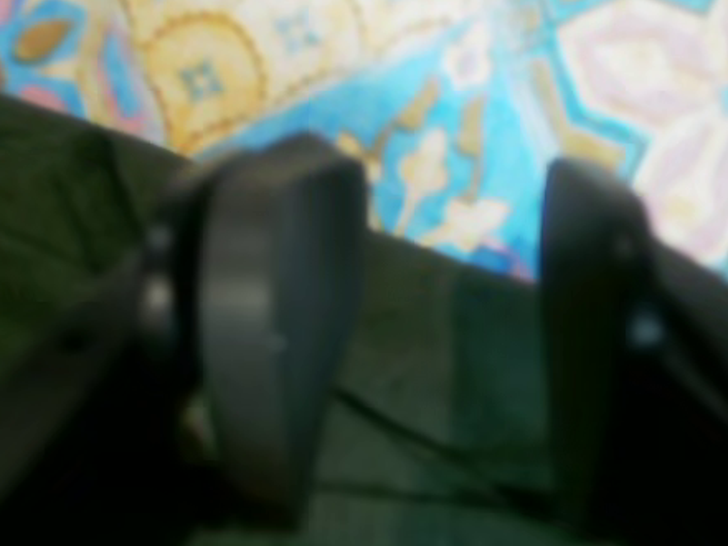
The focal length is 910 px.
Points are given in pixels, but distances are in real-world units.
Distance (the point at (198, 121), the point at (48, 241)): 5 centimeters
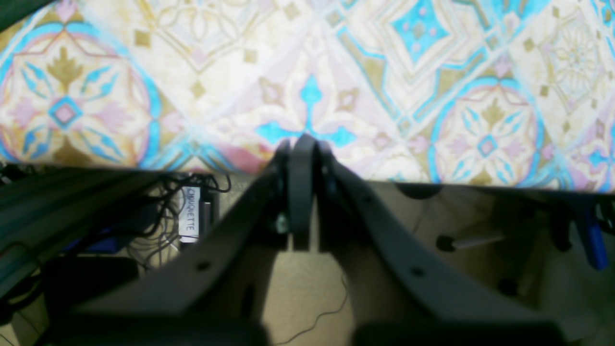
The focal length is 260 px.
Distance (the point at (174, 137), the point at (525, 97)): 23 centimeters
